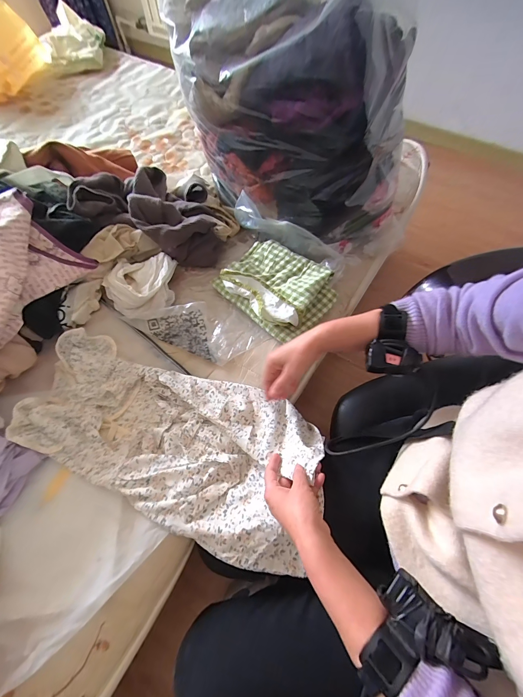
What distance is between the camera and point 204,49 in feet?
1.62

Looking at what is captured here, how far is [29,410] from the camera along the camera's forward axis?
20.87 inches

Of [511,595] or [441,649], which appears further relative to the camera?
[441,649]

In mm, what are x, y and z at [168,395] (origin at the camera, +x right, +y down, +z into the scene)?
(-180, 91, 572)

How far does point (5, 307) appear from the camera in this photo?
53.7 centimetres

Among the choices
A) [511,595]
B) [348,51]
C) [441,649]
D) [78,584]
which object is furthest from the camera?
[78,584]

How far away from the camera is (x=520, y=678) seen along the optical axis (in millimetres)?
218

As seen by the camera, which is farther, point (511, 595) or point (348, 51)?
point (348, 51)

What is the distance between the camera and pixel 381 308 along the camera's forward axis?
1.411 feet

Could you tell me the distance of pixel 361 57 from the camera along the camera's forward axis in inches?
16.30

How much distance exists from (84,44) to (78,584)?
5.777ft

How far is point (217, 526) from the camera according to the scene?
455mm

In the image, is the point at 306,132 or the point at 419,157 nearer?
the point at 306,132

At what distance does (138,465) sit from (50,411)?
19.2 cm

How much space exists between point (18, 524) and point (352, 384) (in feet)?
3.02

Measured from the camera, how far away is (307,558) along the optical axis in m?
0.33

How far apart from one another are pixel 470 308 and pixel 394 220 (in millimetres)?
524

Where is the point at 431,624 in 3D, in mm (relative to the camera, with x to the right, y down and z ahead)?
(156, 253, 272)

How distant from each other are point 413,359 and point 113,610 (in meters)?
0.57

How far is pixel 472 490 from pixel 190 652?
0.43 metres

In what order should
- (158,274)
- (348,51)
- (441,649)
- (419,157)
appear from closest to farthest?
(441,649), (348,51), (158,274), (419,157)

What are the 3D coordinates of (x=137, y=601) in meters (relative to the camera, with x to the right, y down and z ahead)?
(-0.188, 0.384, 0.450)

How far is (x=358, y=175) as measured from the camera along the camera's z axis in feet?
1.88
